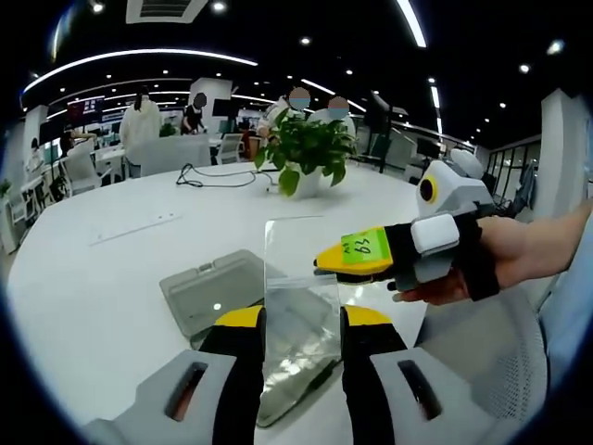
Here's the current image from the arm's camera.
[request] From where the camera sits, does the spot at pixel (147, 301) lie nearer than the spot at pixel (327, 316)? Yes or no?
[reply] no
[request] How far off is the spot at pixel (150, 288) from whoever took this picture in cm?
[reply] 23.4
[request] Less than 30 cm from the camera: is that where the spot at pixel (295, 197) is? Yes or no?
[reply] no
[request] camera to the spot at pixel (427, 335) distance pls
I need it in cm.
[reply] 21.8
[request] Say whether the spot at pixel (296, 276) is located less than 9 cm from the camera that shot this. Yes or no?
[reply] no
